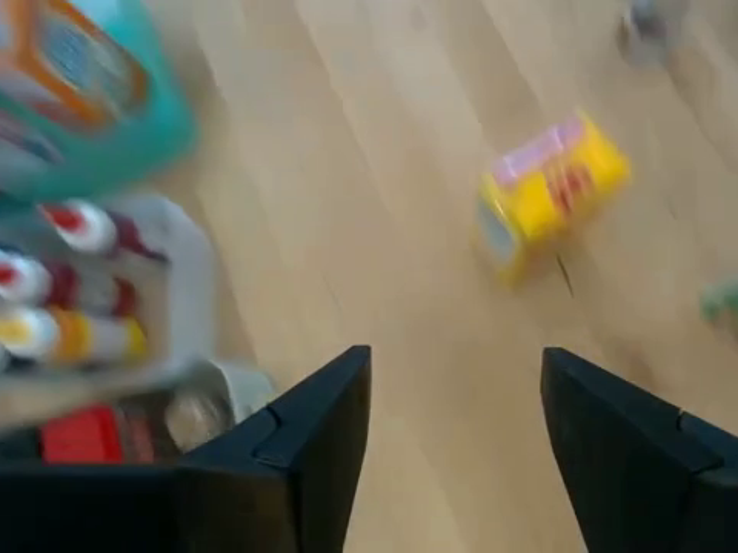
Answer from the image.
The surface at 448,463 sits 345 mm from the camera.
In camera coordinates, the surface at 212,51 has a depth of 455 mm.
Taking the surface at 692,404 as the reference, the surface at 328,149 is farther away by 96 mm.
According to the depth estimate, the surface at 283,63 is 437 mm from the camera.
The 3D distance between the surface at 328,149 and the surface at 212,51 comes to 150 mm.
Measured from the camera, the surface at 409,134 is 398 mm away.
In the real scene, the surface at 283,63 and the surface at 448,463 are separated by 353 mm, point to point.
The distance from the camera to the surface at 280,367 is 385 mm.
